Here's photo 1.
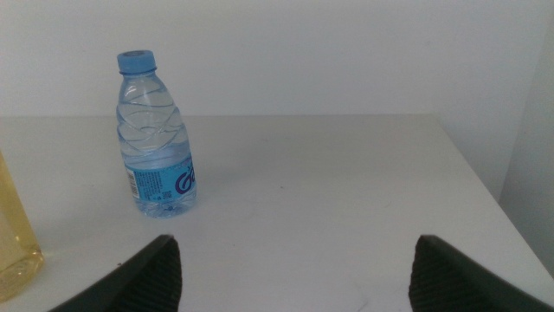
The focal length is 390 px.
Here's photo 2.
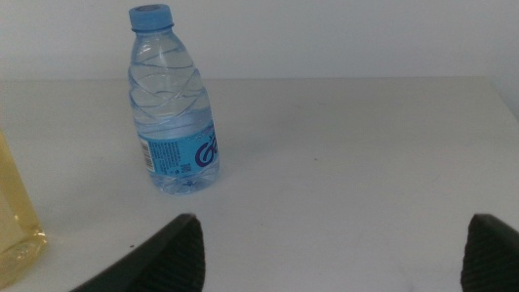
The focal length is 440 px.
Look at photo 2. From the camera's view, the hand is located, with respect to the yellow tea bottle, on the right.
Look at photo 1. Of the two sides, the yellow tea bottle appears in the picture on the left.
